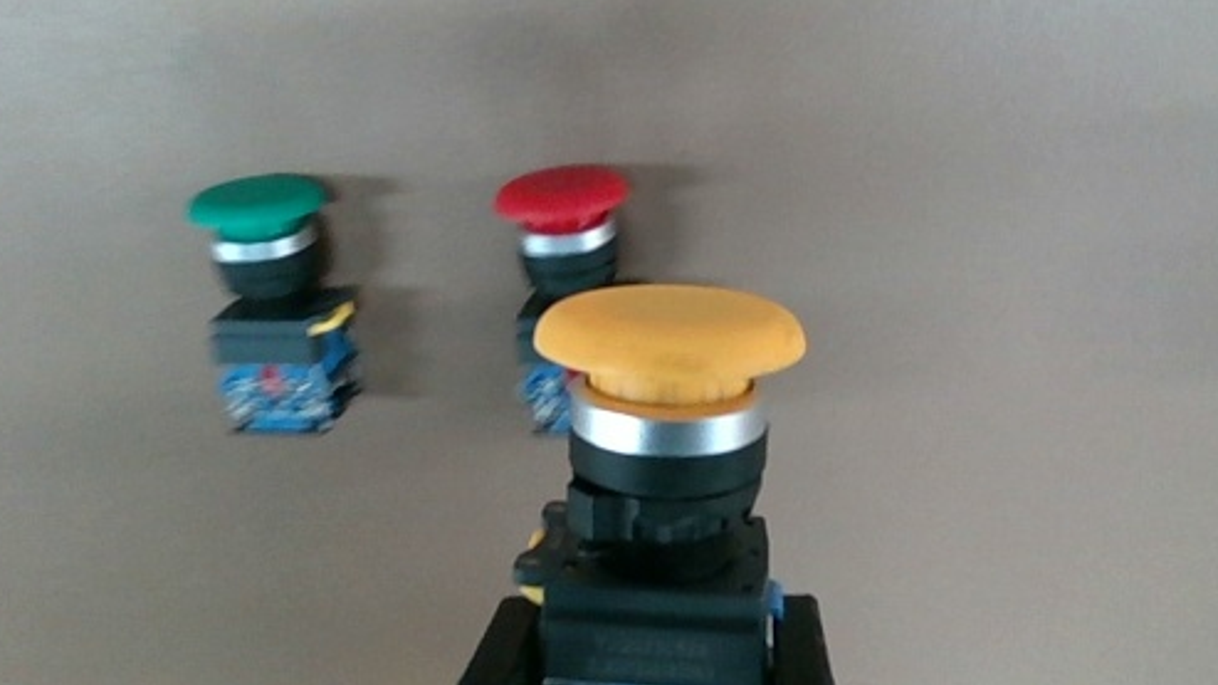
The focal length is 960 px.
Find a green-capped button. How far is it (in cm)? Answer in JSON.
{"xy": [255, 206], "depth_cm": 28.3}
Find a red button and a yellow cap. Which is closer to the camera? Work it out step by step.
Red button: pixel (569, 199), depth ≈ 27.3 cm
Yellow cap: pixel (651, 342), depth ≈ 13.7 cm
Compare the depths: 13.7 < 27.3
Closer to the camera: yellow cap
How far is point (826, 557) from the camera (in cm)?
33.8
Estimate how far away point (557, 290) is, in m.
0.28
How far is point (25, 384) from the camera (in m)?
0.34
